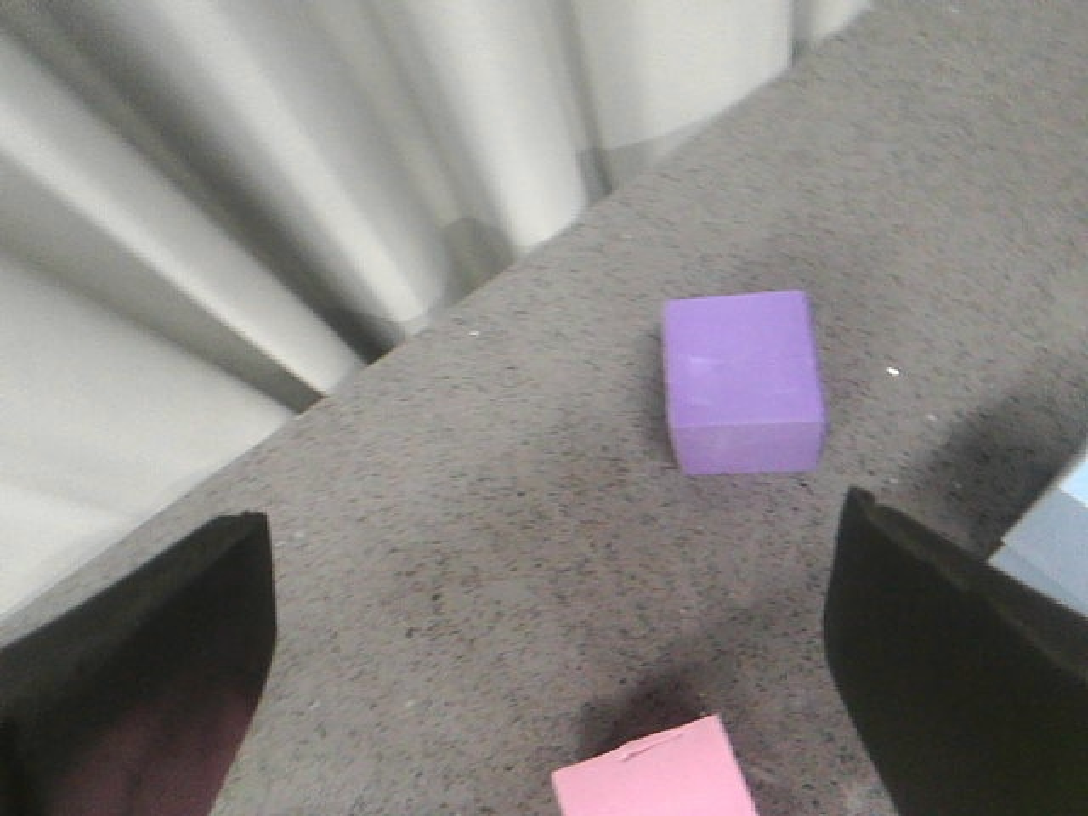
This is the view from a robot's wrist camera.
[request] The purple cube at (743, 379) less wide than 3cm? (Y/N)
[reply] N
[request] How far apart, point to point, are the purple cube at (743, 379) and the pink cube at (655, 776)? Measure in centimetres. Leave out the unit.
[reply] 14.8
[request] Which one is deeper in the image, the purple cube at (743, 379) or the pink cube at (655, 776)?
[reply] purple cube
